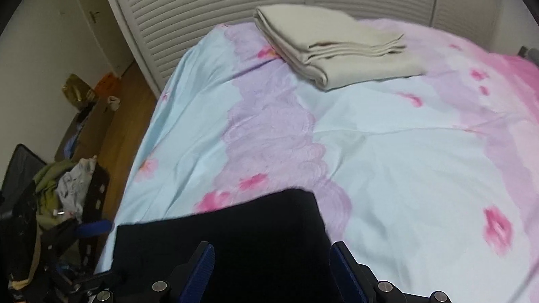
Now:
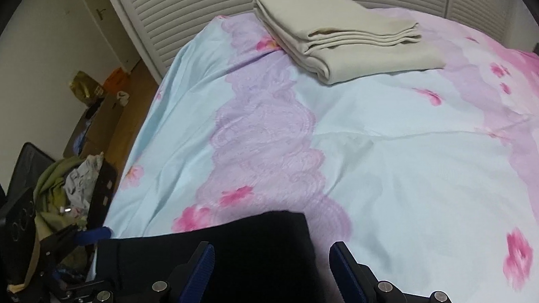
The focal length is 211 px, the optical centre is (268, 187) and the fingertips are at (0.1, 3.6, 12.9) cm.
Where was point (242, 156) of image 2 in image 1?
[254, 149]
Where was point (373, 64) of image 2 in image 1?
[364, 72]
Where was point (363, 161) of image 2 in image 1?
[358, 152]
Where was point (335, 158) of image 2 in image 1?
[334, 150]
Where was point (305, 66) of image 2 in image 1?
[304, 74]
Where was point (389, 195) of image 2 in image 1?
[380, 179]
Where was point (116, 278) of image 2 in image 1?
[134, 263]
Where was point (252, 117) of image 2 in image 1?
[260, 117]
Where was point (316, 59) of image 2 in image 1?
[315, 67]
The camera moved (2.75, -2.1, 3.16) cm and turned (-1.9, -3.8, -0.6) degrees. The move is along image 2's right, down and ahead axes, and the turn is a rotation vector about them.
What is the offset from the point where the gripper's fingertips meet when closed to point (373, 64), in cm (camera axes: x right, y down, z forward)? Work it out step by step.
In image 1: (364, 72)
Lens distortion: too large to triangulate
Depth by eye ≈ 22.4 cm
Right of the camera ≈ 14.4 cm
Down from the camera ≈ -16.8 cm
Offset = (right, down, depth) − fingertips = (14.4, -16.8, 22.4) − (0.1, 3.6, 12.9) = (14.3, -20.4, 9.5) cm
Is that point where the fingertips would close? no
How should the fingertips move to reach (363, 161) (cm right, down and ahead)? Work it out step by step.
In image 1: (358, 152)
Lens distortion: too large to triangulate
Depth by eye ≈ 17.6 cm
Right of the camera ≈ 8.7 cm
Down from the camera ≈ -2.3 cm
Offset = (right, down, depth) − fingertips = (8.7, -2.3, 17.6) − (0.1, 3.6, 12.9) = (8.6, -5.9, 4.7) cm
Is that point where the fingertips would close? no
